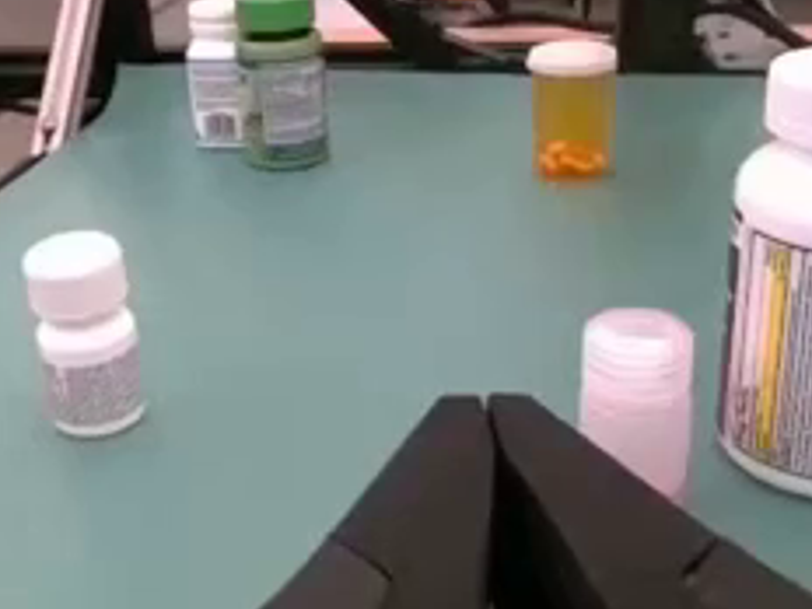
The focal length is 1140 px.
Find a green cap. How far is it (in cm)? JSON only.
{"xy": [274, 5], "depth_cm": 60.3}
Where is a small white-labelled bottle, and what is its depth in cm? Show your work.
Pixel: (71, 267)
Opposite edges: (69, 232), (104, 435)
Size in pixels = sqrt((104 - 69)^2 + (435 - 232)^2) = 206 px
True size ≈ 7.3 cm
Depth = focal length * true size / size in pixels = 1140 * 7.3 / 206 = 40.4 cm
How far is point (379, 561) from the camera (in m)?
0.071
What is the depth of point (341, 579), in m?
0.068
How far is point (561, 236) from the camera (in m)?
0.535
